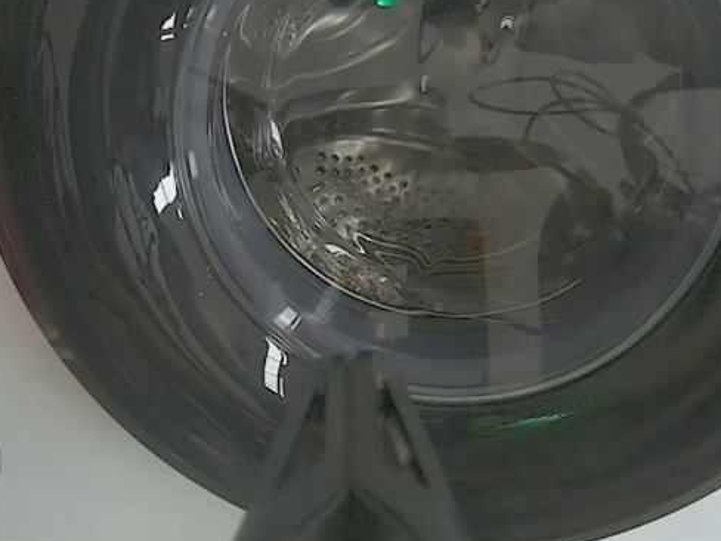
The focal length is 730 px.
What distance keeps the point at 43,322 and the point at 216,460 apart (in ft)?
0.40

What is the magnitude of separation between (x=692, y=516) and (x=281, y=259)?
29.3 centimetres

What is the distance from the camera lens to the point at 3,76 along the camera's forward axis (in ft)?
1.09

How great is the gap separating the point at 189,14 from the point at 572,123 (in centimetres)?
19.5

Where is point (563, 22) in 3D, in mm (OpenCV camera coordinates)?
(96, -117, 338)

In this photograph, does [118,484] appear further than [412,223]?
Yes

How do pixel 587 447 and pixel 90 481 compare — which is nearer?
pixel 587 447

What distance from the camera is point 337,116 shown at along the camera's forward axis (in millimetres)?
378

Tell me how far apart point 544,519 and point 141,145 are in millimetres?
288

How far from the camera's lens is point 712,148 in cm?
34.4

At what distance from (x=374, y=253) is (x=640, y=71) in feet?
0.55

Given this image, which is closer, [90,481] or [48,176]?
[48,176]

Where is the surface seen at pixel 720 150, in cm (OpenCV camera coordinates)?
(17.4, -5.8, 34.4)

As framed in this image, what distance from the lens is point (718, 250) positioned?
355mm

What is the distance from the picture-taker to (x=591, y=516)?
1.264 feet

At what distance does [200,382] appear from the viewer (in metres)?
0.40

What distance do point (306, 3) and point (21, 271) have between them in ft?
0.66

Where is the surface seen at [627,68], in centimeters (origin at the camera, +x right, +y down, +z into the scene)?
(12.7, -9.6, 34.0)

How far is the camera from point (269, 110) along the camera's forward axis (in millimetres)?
380

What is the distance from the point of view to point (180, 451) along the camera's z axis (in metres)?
0.41

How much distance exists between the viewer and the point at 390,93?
369 mm
